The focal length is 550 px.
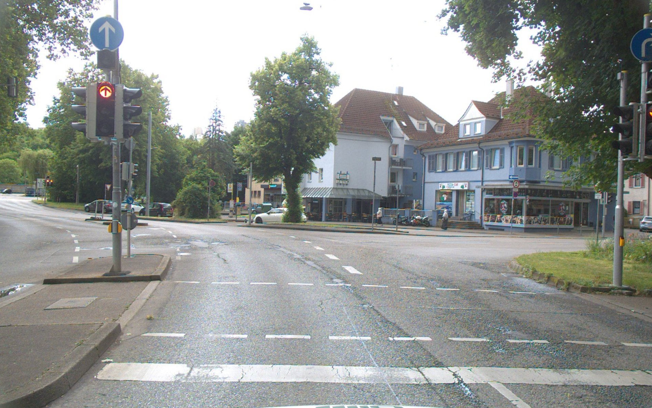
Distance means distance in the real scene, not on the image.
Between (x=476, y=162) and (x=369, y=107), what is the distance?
17036 mm

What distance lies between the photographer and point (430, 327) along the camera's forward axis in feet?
22.6

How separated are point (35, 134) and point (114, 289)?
49.9 meters

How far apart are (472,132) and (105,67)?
43500 millimetres

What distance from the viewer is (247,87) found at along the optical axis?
1395 inches

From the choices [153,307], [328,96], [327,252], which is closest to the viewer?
[153,307]

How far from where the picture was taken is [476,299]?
9229 millimetres

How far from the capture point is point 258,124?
115 ft

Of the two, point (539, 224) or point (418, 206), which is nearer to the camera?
point (539, 224)

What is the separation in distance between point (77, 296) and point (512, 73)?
13.4 metres

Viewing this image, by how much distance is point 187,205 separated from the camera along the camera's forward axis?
44633 millimetres

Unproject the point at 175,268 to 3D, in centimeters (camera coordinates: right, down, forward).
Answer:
(-333, 137, 1224)

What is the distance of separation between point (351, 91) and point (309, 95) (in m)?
30.0

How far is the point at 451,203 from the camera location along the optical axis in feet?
169

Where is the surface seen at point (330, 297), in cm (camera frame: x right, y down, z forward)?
(7, 144, 891)

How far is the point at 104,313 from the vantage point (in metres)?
7.24

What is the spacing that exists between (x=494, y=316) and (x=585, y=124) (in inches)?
347

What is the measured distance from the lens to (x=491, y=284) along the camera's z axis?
11.3 meters

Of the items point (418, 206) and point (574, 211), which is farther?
point (418, 206)

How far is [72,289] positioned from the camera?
373 inches

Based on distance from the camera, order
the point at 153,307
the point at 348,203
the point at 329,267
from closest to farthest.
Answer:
the point at 153,307, the point at 329,267, the point at 348,203

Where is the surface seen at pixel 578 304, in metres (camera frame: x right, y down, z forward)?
(4.20, 1.59, 9.16)

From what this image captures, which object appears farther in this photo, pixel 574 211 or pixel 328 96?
pixel 574 211
